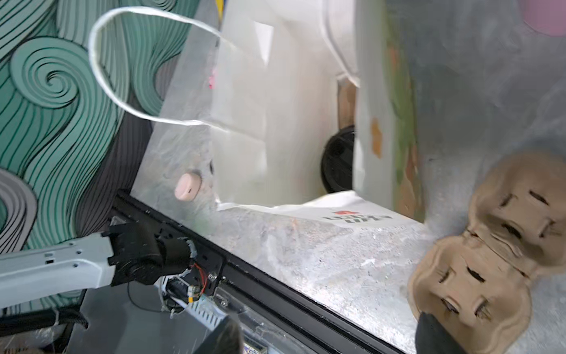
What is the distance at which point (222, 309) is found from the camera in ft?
1.694

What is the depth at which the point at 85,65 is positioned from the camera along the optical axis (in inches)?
26.41

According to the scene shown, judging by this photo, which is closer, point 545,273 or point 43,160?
point 545,273

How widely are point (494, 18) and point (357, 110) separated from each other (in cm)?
37.3

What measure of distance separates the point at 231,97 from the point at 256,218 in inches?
12.20

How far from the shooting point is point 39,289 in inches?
16.10

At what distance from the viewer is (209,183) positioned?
0.605 meters

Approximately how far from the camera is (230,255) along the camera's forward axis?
1.759 ft

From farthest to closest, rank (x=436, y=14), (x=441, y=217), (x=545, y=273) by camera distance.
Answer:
(x=436, y=14) > (x=441, y=217) > (x=545, y=273)

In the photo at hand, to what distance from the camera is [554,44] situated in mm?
301

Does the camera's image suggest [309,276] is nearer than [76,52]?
Yes

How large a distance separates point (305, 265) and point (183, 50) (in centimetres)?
60.8

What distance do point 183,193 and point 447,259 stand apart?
1.639 feet

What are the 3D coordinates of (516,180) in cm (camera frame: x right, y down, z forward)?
(26.4, 0.4, 27.2)

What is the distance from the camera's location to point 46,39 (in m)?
0.617

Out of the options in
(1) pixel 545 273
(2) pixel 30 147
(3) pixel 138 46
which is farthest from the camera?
(3) pixel 138 46

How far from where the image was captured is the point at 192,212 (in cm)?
61.7

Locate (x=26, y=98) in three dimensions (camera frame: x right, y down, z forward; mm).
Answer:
(-488, -144, 619)

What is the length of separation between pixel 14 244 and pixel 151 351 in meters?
0.354

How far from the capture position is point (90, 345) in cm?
71.1

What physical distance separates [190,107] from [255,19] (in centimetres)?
46.8

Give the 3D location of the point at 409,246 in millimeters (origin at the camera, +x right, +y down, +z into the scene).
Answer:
(177, 90, 360)
